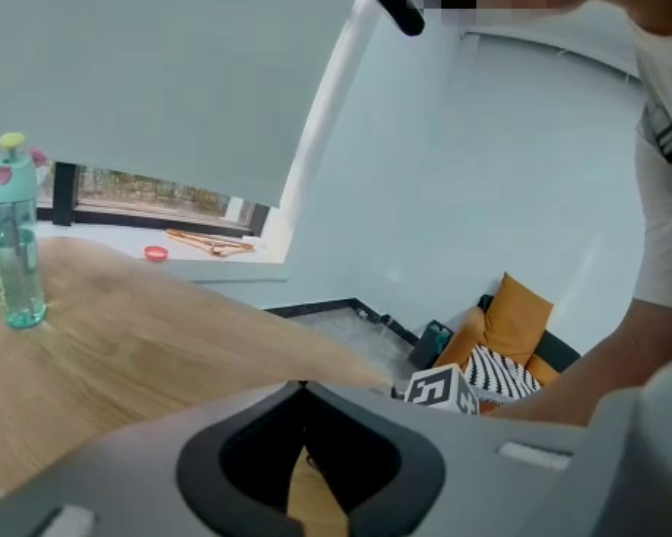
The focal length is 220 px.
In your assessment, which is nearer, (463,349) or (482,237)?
(463,349)

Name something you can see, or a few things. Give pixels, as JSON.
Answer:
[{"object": "green water bottle", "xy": [13, 238]}]

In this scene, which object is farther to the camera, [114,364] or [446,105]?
[446,105]

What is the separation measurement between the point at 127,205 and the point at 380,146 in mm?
1345

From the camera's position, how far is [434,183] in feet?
5.31

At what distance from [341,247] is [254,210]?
21.98 inches

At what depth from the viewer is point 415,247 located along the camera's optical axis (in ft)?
5.64

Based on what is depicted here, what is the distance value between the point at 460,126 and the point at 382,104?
87.9 centimetres

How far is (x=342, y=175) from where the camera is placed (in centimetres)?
108.0

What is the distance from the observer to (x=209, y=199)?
3.383 ft

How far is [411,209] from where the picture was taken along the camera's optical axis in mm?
1724

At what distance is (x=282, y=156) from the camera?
939mm

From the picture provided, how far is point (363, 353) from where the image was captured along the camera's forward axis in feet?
4.59

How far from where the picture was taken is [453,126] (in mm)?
1498

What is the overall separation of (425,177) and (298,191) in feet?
3.77

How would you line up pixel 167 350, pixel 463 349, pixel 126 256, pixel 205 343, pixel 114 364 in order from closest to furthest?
pixel 114 364 → pixel 167 350 → pixel 205 343 → pixel 126 256 → pixel 463 349

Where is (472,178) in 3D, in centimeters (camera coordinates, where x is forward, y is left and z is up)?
(147.1, -101.4, 65.1)

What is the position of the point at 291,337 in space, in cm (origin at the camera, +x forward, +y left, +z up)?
(45.5, 9.4, -15.0)
